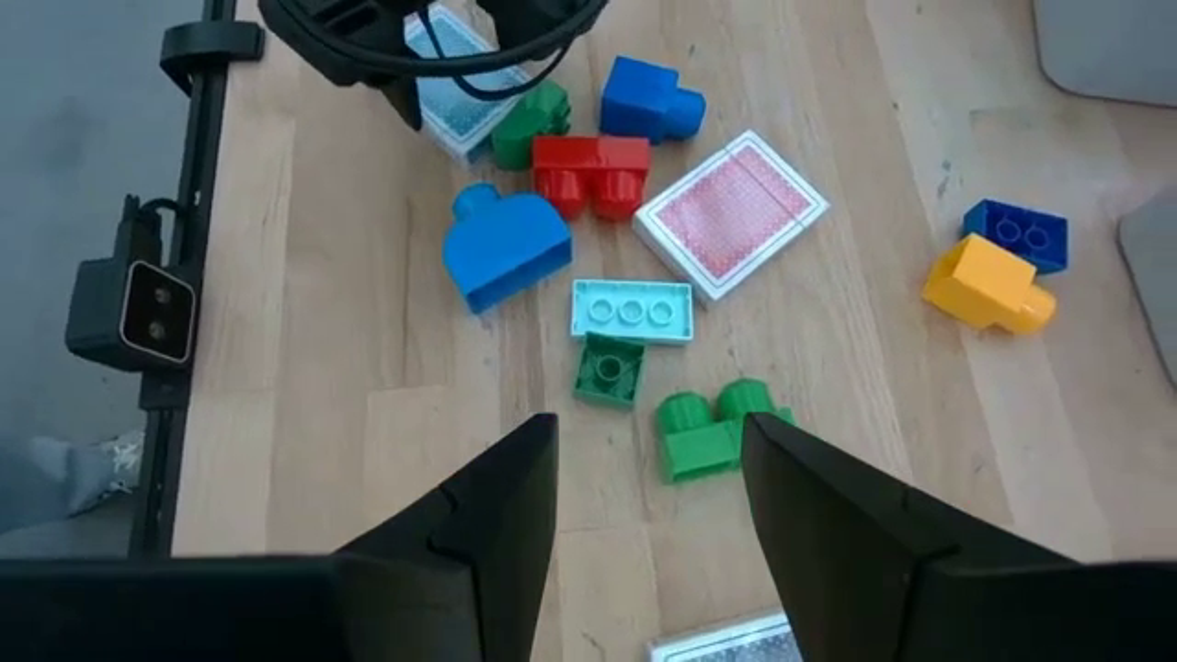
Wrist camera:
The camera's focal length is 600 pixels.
How broad is the playing card @ x=742, y=205? Roughly is fine.
Around 64 mm across.
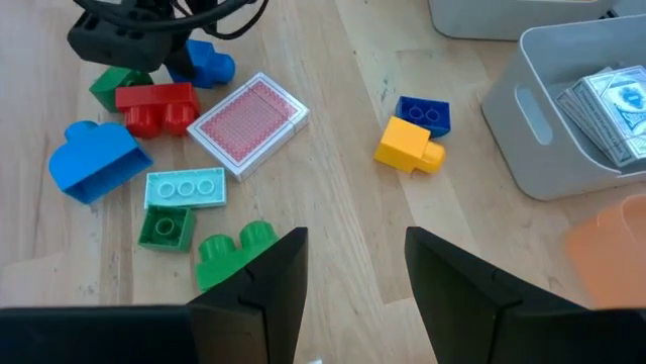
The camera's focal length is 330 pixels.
How broad is the red block @ x=159, y=106? Roughly is fine.
Around 42 mm across.
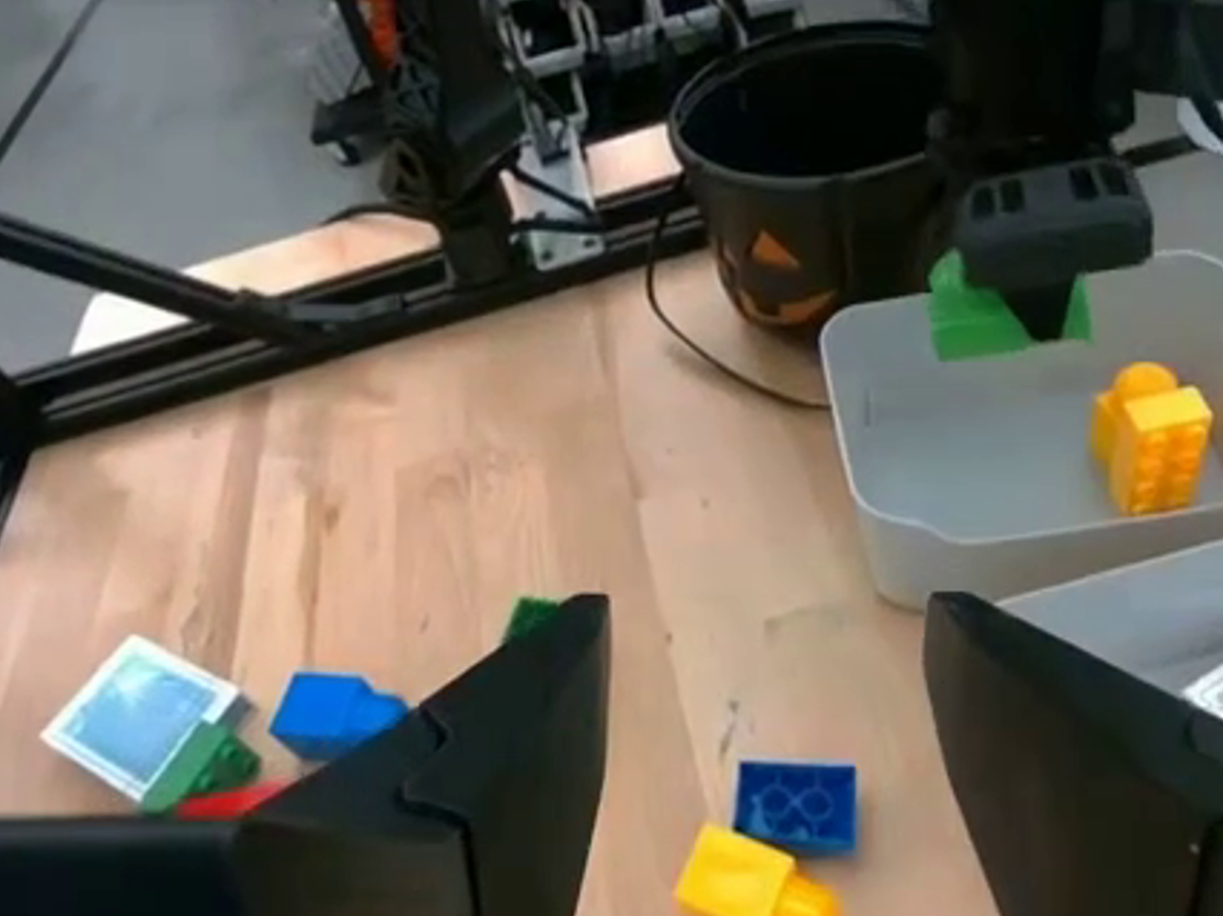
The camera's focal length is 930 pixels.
How broad is the blue block @ x=796, y=796? Roughly is fine.
Around 34 mm across.
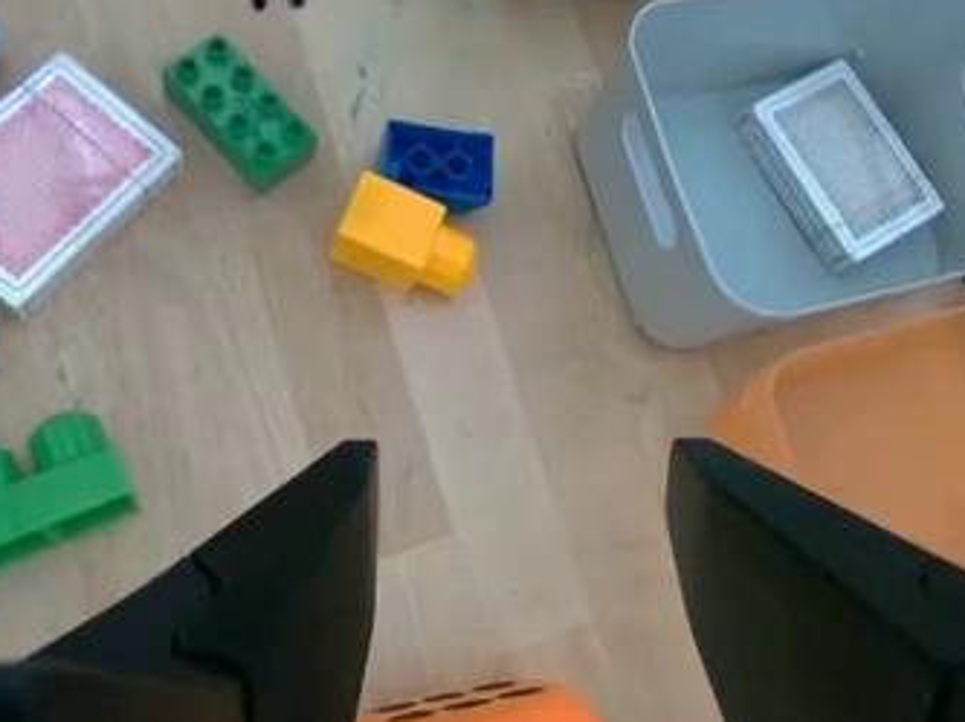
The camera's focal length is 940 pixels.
How broad is the green block @ x=215, y=88? Roughly is fine.
Around 33 mm across.
